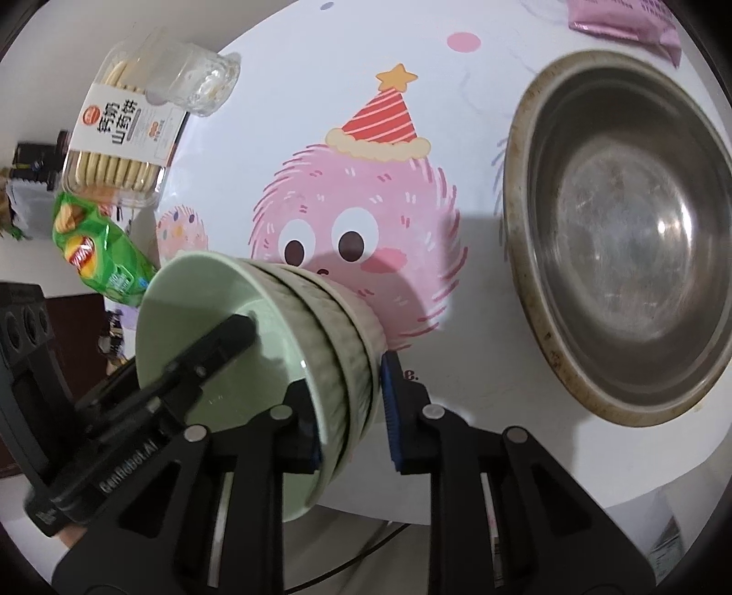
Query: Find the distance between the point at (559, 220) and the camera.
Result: 12.2 cm.
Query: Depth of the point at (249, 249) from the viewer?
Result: 22.2 cm.
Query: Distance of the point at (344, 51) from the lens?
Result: 17.2 cm.
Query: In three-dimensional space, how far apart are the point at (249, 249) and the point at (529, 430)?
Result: 25.0 cm.
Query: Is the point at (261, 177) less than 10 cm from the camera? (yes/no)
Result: No.
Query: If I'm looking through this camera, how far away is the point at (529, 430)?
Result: 13.8 cm.
